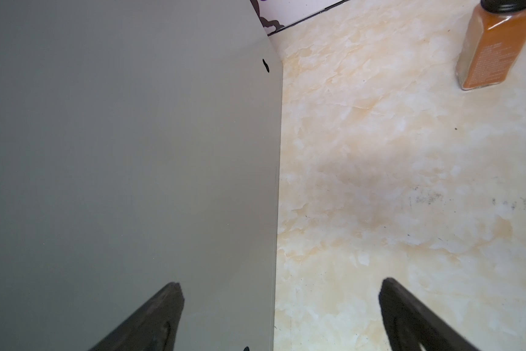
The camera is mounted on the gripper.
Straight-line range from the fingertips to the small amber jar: twelve inches.
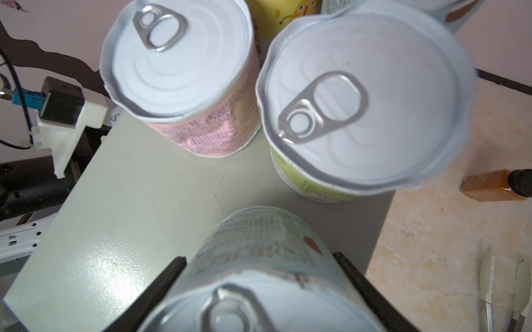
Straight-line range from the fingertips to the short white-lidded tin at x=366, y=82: four inches.
